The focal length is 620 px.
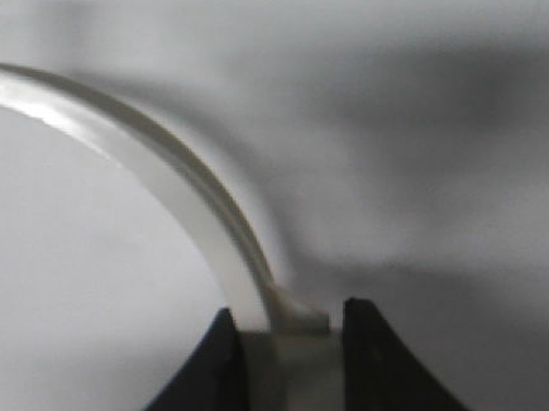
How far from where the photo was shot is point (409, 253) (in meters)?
0.139

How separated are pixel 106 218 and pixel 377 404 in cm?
8.4

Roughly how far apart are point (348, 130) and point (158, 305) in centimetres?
5.9

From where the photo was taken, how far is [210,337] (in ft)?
0.331

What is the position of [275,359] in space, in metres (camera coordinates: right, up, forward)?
(0.000, -0.026, 0.108)

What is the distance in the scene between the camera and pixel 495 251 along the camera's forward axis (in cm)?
13.8

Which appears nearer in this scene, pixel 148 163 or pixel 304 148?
pixel 148 163

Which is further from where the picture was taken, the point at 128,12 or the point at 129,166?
the point at 128,12

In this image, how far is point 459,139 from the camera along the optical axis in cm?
13.5

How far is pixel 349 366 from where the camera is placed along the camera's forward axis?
102mm

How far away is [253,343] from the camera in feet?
0.348

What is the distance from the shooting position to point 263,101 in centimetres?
13.7

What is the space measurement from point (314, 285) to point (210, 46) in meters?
0.058

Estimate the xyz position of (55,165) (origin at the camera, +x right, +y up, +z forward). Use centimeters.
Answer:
(-5.0, 0.9, 14.2)

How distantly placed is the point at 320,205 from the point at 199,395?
6.4cm

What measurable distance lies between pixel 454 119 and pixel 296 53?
0.123ft

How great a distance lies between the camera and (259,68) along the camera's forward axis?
0.136 m

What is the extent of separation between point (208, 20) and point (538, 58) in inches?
2.82

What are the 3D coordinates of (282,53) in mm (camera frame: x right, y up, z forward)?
(2, 33, 135)

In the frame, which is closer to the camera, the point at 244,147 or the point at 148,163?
the point at 148,163

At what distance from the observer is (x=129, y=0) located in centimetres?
13.6
